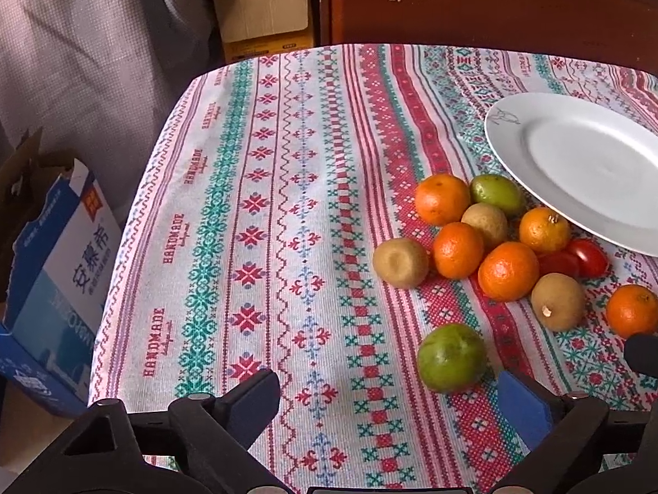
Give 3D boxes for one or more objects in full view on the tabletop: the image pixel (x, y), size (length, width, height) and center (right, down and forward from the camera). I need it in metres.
1. green round fruit: [452, 357]; [0.027, 0.023, 0.028]; [0.050, 0.050, 0.165] m
2. brown kiwi: [557, 300]; [0.024, 0.023, 0.023]; [0.110, 0.029, 0.183] m
3. brown kiwi: [401, 263]; [0.026, 0.018, 0.021]; [0.036, 0.011, 0.207] m

